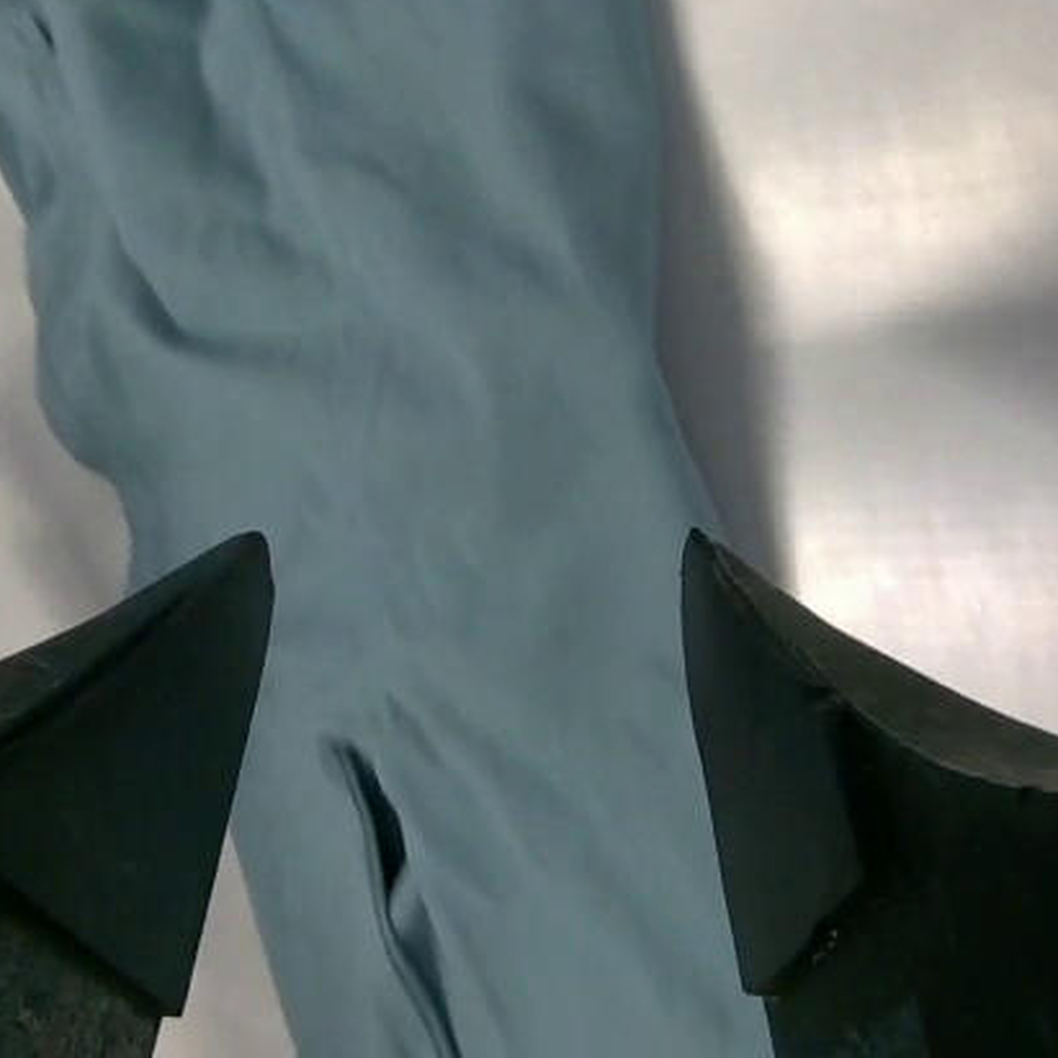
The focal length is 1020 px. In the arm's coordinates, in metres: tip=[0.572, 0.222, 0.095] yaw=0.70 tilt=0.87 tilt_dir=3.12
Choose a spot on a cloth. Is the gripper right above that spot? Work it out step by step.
Cloth: at (317, 129)
Going straight down, the gripper lands at: (680, 459)
Gap right in the image ≈ -0.103 m
Gap up in the image ≈ 0.055 m
Image right, in the arm's axes = (cos(yaw), sin(yaw)) = (cos(0.70), sin(0.70)) = (0.765, 0.644)
Image up, in the arm's axes = (-sin(yaw), cos(yaw)) = (-0.644, 0.765)
Move = gap right * image right + gap up * image up = -0.103 * (0.765, 0.644) + 0.055 * (-0.644, 0.765) = (-0.114, -0.024) m
Target = tip + move = (0.572, 0.222) + (-0.114, -0.024) = (0.458, 0.198) m
Length of the move = sqrt((-0.114)^2 + (-0.024)^2) = 0.116 m
Lined up (within 0.02 m)? 0.116 >= 0.02, so no
